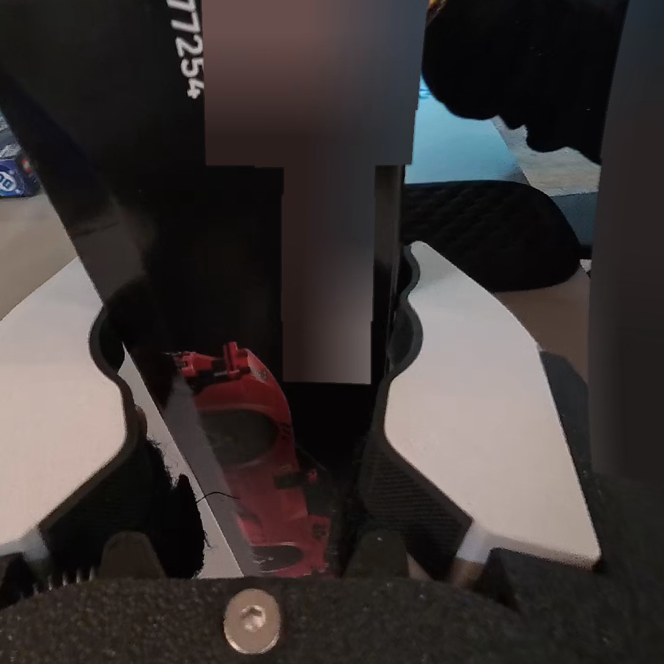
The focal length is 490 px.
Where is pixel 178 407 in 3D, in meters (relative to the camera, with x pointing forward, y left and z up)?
(0.112, 0.037, -0.017)

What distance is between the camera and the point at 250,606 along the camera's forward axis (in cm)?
5.5

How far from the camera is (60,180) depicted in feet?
0.23

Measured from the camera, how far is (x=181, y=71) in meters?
0.06

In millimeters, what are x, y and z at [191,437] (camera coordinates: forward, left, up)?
(119, 36, -25)

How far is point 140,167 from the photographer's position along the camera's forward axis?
6.9cm

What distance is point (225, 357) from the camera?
0.10m

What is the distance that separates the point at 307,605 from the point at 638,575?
0.128ft

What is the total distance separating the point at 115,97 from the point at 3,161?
52.3 cm

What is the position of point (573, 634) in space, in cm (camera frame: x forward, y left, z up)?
(6.0, -2.4, -3.1)

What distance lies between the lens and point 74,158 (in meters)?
0.07

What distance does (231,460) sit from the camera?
0.12 metres

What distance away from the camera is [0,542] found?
0.06 meters

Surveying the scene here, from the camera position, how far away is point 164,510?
0.26m
